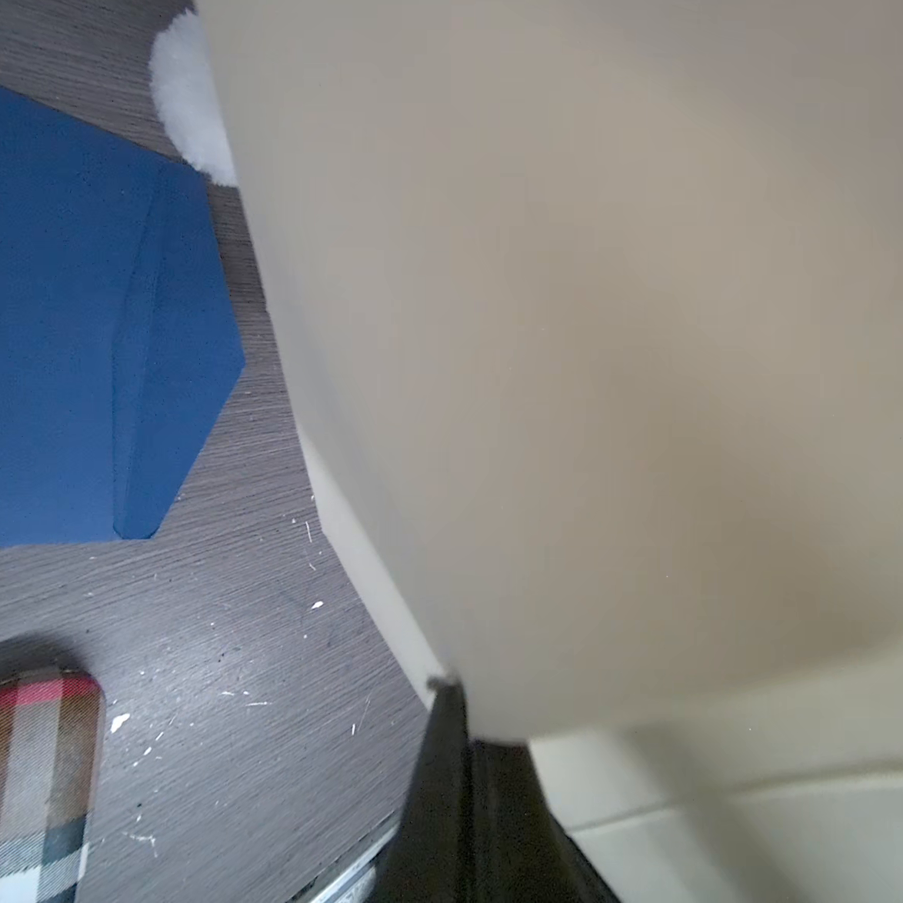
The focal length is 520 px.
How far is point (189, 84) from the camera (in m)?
0.220
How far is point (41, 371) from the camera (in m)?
0.279
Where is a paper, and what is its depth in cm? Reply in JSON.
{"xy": [53, 356], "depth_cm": 28.3}
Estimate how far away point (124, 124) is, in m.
0.304
